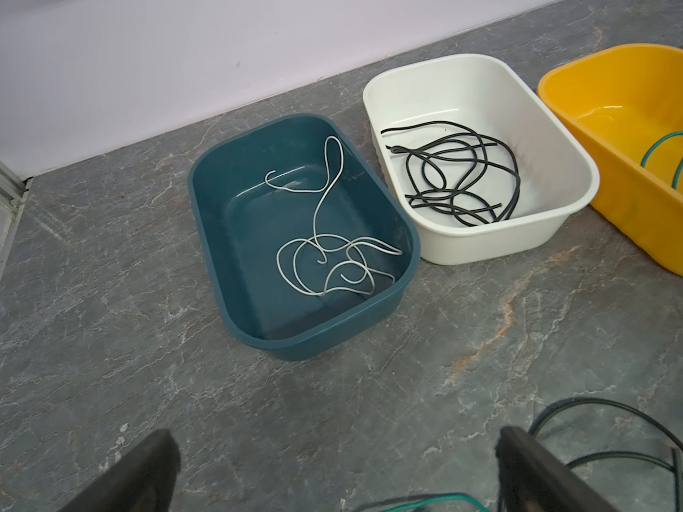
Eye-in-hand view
Tell me the horizontal and vertical moves to align the end effector with the white plastic tub near (466, 88). Measure in cm. right 17.4 cm / up 9.1 cm
Gripper pointing at the teal plastic tub near (249, 216) with under 5 cm of offset from its axis? True or false? false
What's the forward offset of the teal plastic tub near (249, 216) from the fingertips along the tool axis (cm)? around 30.1 cm
